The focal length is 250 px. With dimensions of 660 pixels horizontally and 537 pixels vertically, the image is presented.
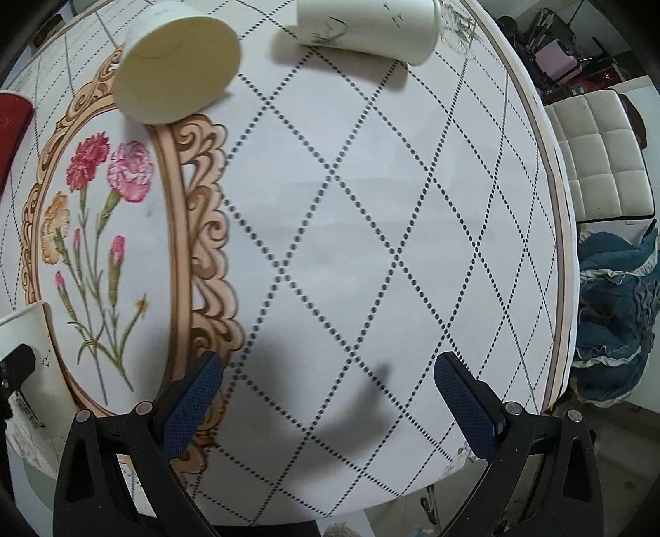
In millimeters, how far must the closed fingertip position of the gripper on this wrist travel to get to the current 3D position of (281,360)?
28

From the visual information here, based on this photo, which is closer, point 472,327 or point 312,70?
point 312,70

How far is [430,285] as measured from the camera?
0.148 meters

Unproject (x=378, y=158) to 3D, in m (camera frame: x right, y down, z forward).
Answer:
(0.030, -0.073, 0.137)

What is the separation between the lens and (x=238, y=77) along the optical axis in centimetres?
11.7

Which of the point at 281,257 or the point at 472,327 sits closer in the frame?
the point at 281,257

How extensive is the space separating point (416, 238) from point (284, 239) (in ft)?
0.251

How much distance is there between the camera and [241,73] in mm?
117

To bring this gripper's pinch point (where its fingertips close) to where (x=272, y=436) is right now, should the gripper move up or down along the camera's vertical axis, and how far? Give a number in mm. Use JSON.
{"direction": "down", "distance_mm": 62}

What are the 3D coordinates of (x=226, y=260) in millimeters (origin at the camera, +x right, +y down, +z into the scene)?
(-53, -10, 125)

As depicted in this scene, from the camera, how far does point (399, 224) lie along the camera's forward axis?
14.2cm

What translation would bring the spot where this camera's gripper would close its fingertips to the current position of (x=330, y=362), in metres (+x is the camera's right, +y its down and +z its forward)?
(0.000, 0.010, 0.010)

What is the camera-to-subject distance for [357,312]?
0.140 metres

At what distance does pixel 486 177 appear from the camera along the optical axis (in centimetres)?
15.4

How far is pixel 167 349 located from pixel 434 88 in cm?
25.8

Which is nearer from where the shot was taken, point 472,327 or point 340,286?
point 340,286

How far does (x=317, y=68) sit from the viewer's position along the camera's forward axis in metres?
0.126

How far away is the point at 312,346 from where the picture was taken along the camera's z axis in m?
0.137

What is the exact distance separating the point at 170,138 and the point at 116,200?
0.050 m

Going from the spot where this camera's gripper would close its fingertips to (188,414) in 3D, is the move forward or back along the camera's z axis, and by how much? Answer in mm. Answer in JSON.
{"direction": "back", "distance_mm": 57}

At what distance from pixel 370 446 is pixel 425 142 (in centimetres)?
21.1

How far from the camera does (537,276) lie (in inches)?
6.79

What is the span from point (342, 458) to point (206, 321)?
0.129 meters

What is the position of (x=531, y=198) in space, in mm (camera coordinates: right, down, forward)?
(184, -75, 167)

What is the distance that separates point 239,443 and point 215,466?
0.108 feet
